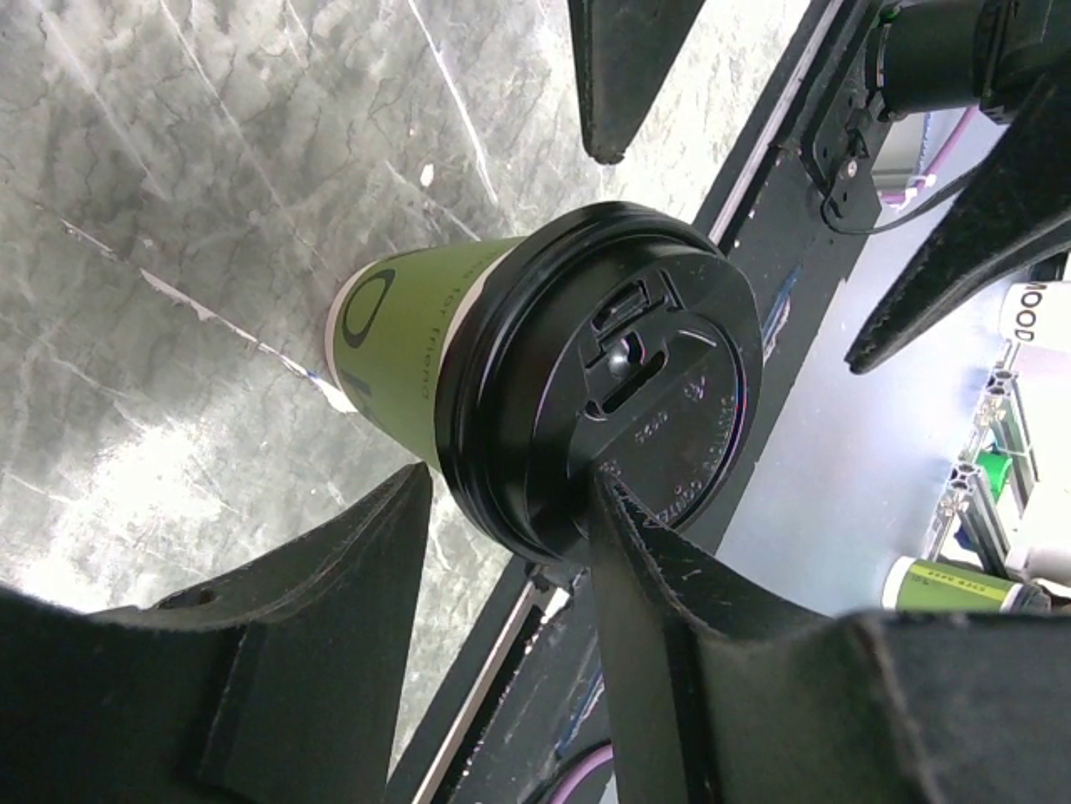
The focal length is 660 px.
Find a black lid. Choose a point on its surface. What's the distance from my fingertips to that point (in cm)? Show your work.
Where the fingertips would meet: at (507, 484), depth ~ 14.9 cm
Black lid: at (608, 347), depth ~ 13.5 cm
Ahead = object depth - fingertip depth = 13.5 - 14.9 = -1.4 cm
Right of the fingertips ~ 2.1 cm
Down from the fingertips ~ -3.0 cm
Straight-line distance = sqrt(ahead**2 + right**2 + down**2) = sqrt((-1.4)**2 + 2.1**2 + (-3.0)**2) = 3.9 cm
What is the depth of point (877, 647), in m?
0.033
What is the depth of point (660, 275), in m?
0.137
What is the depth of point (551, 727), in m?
0.347
